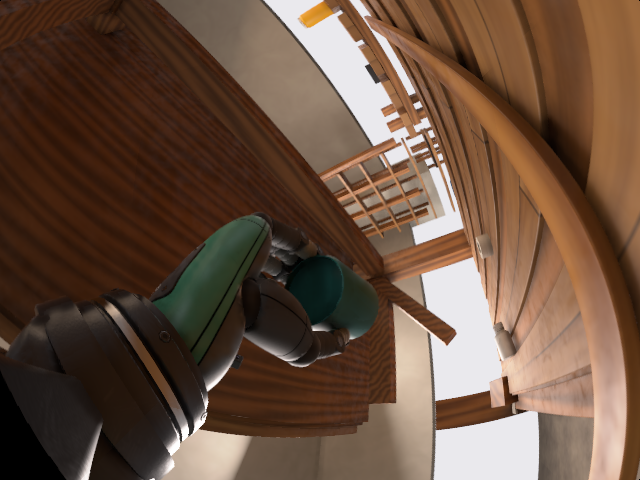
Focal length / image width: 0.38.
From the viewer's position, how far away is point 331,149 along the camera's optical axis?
11.327ft

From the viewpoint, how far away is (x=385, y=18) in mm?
332

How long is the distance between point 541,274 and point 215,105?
2.798ft

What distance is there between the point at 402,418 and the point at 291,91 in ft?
14.163

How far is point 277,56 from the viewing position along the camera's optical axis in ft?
7.921

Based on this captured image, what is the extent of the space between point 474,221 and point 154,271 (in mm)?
834

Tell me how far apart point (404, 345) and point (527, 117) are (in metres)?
3.103

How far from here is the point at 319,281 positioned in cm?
18.0

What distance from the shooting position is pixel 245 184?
810 millimetres

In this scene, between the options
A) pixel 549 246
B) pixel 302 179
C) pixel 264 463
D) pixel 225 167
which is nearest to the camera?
pixel 549 246

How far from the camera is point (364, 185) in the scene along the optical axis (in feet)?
9.999

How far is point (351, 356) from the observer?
1021 millimetres

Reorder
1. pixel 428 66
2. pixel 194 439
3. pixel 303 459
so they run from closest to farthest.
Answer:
pixel 428 66 < pixel 194 439 < pixel 303 459

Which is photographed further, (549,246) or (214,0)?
(214,0)

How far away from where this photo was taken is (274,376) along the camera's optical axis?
0.629 metres

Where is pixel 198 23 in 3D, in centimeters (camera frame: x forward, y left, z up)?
(195.7, 160.3, 285.7)

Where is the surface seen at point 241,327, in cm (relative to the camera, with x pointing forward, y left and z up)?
(8.4, 3.0, -3.3)

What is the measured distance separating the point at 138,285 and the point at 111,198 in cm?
20.8

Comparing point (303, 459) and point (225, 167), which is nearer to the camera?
point (225, 167)

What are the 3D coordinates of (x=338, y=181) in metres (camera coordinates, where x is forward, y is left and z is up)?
(3.895, -0.306, 0.969)

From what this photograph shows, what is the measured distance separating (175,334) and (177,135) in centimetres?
75.2

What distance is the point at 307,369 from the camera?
0.756m

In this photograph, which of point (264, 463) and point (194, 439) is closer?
point (194, 439)
